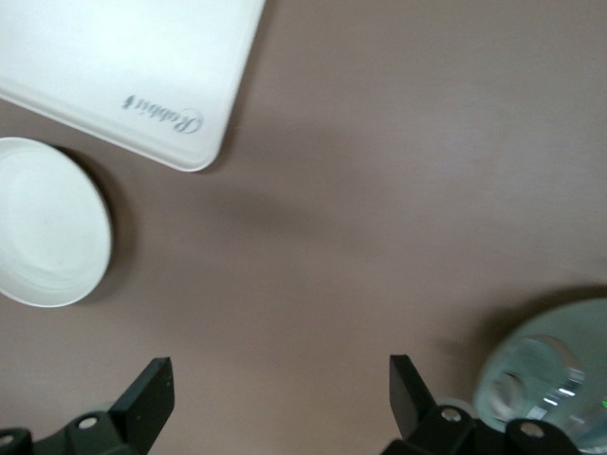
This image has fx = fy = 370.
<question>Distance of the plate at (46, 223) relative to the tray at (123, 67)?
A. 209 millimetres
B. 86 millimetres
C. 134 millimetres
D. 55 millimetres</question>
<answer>A. 209 millimetres</answer>
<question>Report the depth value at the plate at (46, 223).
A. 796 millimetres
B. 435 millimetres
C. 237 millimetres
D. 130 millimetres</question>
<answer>B. 435 millimetres</answer>
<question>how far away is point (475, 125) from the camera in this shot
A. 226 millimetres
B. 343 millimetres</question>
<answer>B. 343 millimetres</answer>
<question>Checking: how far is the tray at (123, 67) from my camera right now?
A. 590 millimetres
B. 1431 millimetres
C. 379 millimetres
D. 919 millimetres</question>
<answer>C. 379 millimetres</answer>
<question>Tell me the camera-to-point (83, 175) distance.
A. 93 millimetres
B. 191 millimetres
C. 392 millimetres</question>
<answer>C. 392 millimetres</answer>
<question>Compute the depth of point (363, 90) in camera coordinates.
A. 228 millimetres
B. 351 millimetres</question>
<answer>B. 351 millimetres</answer>
